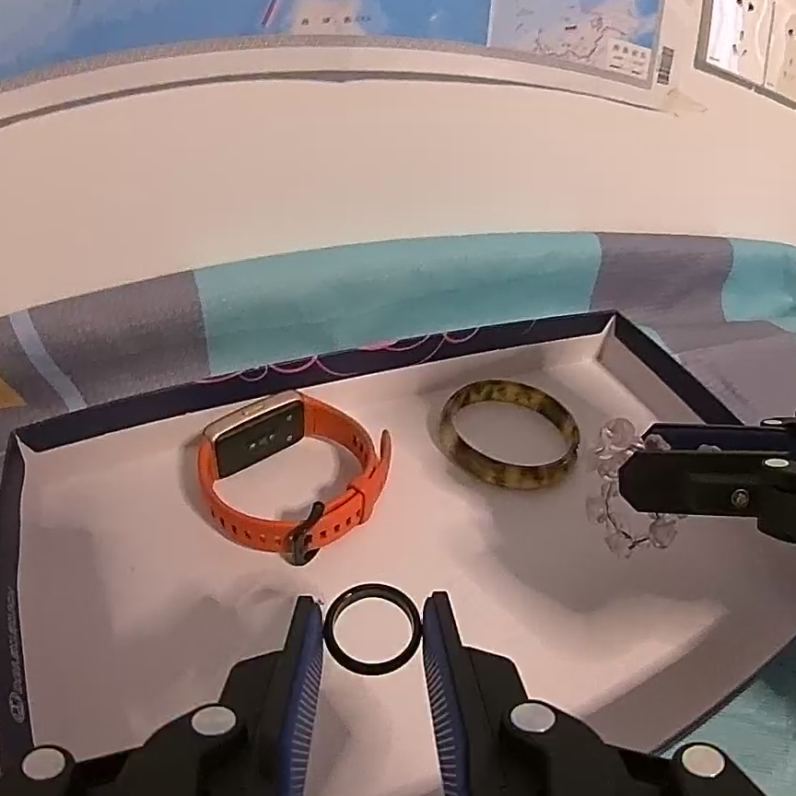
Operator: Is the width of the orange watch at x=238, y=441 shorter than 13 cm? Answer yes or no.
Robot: yes
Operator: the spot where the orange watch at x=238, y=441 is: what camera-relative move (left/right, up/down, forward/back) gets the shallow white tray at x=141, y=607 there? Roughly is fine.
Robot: right by 3 cm, up by 6 cm, forward by 3 cm
